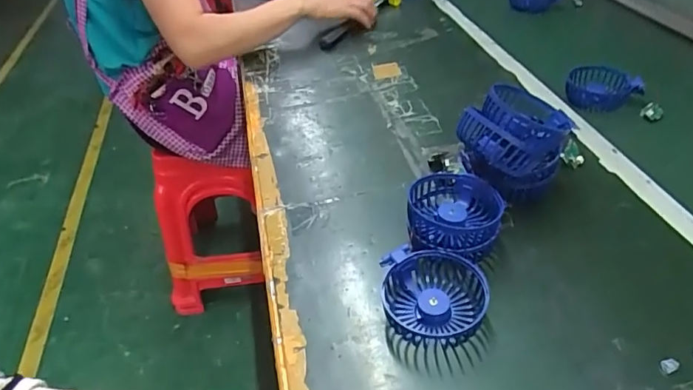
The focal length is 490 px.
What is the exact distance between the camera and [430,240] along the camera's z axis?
45.3cm

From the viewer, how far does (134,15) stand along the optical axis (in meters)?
0.805

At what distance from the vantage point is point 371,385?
1.278ft

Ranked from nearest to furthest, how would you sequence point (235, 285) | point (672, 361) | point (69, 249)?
point (672, 361) → point (235, 285) → point (69, 249)

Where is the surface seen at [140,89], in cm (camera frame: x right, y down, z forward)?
(-36.7, -18.7, 88.0)

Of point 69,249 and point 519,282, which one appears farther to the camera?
point 69,249

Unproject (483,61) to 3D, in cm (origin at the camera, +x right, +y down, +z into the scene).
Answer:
(20.2, -19.7, 72.1)

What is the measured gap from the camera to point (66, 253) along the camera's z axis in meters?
1.502

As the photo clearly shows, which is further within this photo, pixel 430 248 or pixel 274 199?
pixel 274 199

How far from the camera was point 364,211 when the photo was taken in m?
0.540

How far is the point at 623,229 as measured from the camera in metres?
0.484

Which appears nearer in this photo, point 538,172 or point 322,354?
point 322,354

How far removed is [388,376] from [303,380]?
0.070 m

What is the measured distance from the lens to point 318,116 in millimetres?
683

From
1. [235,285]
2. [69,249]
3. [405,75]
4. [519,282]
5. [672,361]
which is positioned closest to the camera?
[672,361]

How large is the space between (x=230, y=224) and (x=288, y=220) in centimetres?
106.7

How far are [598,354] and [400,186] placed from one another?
257 millimetres

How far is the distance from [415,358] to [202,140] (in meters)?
0.701

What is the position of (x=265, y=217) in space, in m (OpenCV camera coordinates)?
(-0.090, 0.025, 0.548)

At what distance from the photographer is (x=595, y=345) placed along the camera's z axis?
0.397m

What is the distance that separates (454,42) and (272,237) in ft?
1.543

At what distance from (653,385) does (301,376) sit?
0.270 m

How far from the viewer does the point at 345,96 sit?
722 mm
